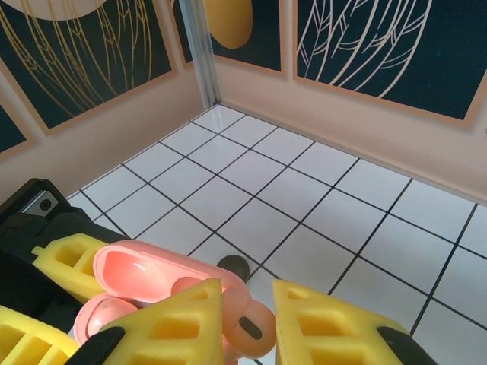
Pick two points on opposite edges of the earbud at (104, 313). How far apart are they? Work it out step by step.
Real size ≈ 1.5 cm
Endpoints: (87, 324), (127, 301)
Size in the image = sqrt((127 - 87)^2 + (324 - 301)^2) = 46 px
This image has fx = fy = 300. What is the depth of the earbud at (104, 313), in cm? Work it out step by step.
Depth = focal length * real size / size in the image = 300 * 1.5 / 46 = 9.8 cm
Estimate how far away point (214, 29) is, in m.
0.71
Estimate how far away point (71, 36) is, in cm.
55.6
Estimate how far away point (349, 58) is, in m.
0.52
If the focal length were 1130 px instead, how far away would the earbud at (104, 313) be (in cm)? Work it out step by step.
Depth = focal length * real size / size in the image = 1130 * 1.5 / 46 = 36.8 cm
